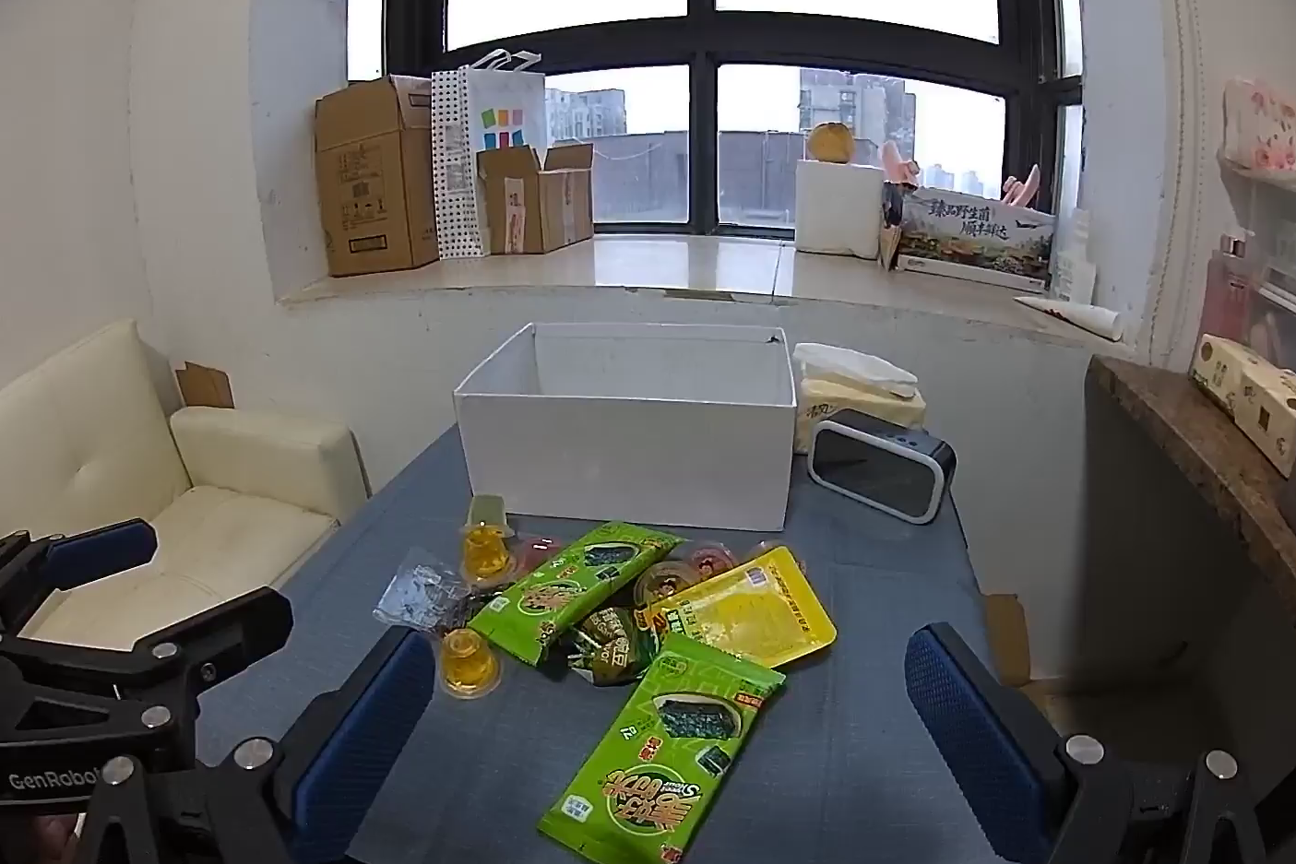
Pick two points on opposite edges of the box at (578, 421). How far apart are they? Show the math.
Actual size ≈ 27.6 cm
Opposite edges: (457, 416), (793, 430)
Size in the image = √((793 - 457)² + (430 - 416)²) = 336 px
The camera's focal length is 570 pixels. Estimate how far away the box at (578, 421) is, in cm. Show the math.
Distance from the camera = focal length × actual size / size in the image = 570 × 27.6 / 336 = 46.8 cm
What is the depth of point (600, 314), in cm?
75.0
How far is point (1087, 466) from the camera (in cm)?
68.3
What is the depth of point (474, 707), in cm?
32.4
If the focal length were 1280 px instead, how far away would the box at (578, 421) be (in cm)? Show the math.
Distance from the camera = focal length × actual size / size in the image = 1280 × 27.6 / 336 = 105.1 cm
